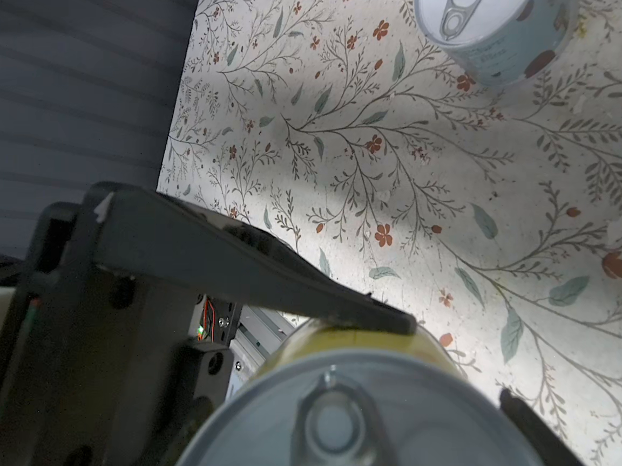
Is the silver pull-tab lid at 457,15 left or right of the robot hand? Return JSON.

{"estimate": "right"}

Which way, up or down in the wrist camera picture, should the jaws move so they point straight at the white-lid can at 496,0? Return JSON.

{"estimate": "up"}

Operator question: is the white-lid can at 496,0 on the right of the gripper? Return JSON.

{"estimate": true}

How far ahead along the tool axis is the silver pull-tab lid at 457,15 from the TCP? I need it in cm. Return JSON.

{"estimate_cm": 16.0}

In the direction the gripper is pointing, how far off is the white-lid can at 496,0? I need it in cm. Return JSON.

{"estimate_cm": 14.7}

